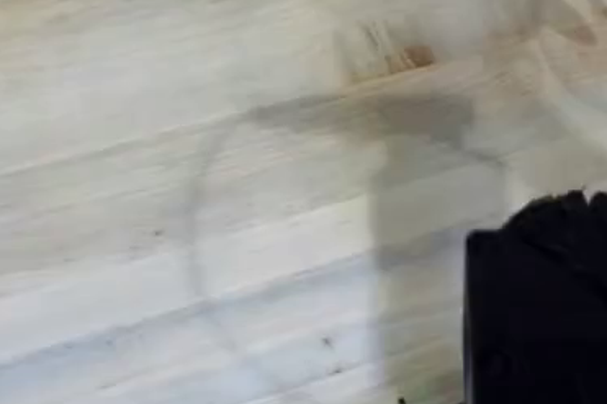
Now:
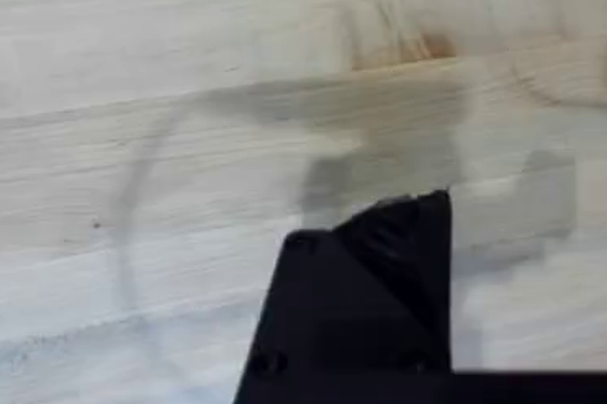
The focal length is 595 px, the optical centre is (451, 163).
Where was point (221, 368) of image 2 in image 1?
[269, 341]
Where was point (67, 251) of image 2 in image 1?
[136, 256]
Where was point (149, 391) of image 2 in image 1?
[213, 365]
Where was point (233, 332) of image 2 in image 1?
[275, 311]
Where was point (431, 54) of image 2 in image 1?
[414, 64]
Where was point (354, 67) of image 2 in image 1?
[351, 82]
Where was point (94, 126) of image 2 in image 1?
[146, 153]
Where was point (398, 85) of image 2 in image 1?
[389, 93]
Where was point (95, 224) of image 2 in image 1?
[156, 232]
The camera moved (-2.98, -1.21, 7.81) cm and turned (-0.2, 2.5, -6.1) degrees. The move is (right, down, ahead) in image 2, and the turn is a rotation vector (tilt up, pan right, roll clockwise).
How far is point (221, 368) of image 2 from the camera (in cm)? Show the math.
In image 1: (269, 341)
Lens distortion: small
With the camera's turn undone = (269, 341) rotated by (0.2, -2.5, 6.1) degrees = (222, 319)
Shift in y = 319 - 368 = -49 px
Pixels from centre = 319 - 163 = 156 px
Depth = (focal length * move down - pixels from centre * move ahead) / shift = (595 * (-1.21) - 156 * 7.81) / (-49) = (-719.95 - 1218.36) / (-49) = -1938.31 / (-49) = 39.6 cm
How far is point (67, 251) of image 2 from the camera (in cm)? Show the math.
In image 1: (136, 256)
Lens distortion: small
With the camera's turn undone = (136, 256) rotated by (0.2, -2.5, 6.1) degrees = (94, 220)
Shift in y = 220 - 251 = -31 px
Pixels from centre = 220 - 163 = 57 px
Depth = (focal length * move down - pixels from centre * move ahead) / shift = (595 * (-1.21) - 57 * 7.81) / (-31) = (-719.95 - 445.17) / (-31) = -1165.12 / (-31) = 37.6 cm
